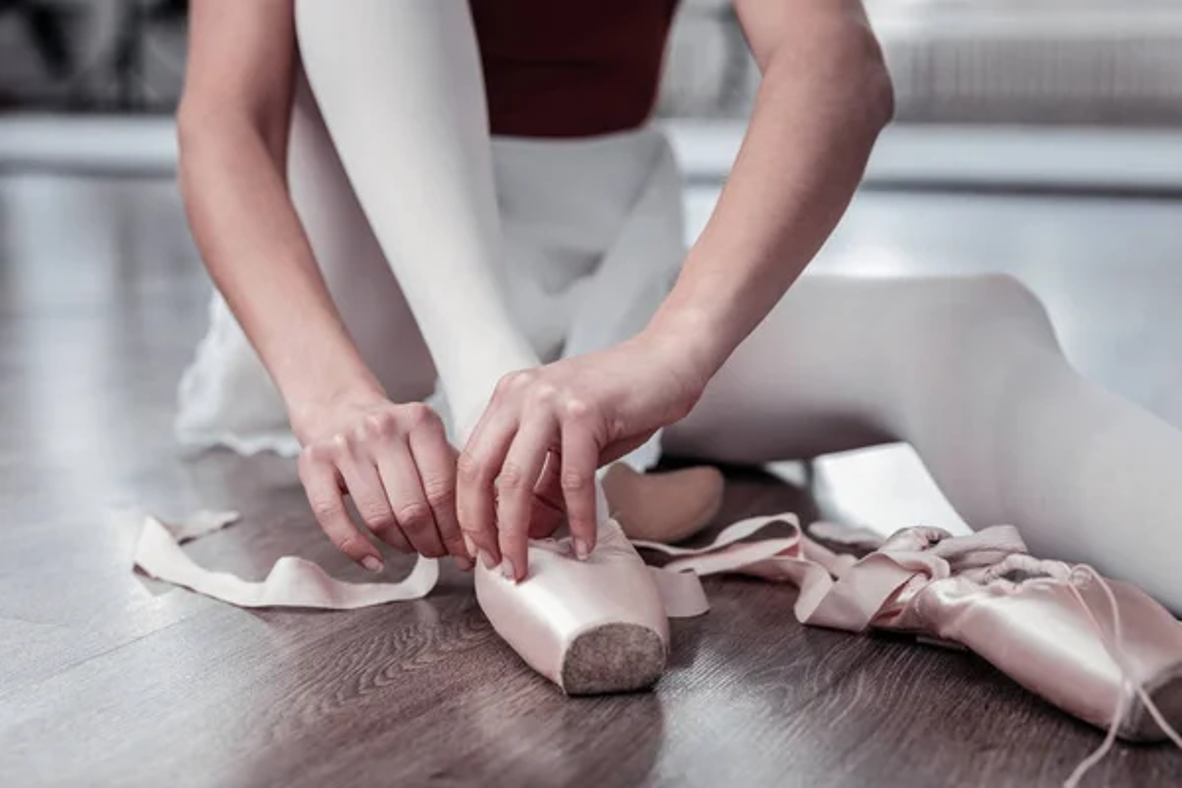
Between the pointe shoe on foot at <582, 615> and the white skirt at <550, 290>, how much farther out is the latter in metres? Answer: ~0.51 m.
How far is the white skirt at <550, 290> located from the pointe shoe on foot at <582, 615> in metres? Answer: ~0.54 m.
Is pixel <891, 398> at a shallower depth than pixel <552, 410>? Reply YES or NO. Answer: NO.
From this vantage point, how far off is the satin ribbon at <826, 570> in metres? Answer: ~1.34 m.
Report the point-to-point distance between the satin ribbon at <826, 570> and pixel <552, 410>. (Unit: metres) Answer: ~0.23 m.
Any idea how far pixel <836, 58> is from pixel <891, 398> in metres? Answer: ~0.28 m.
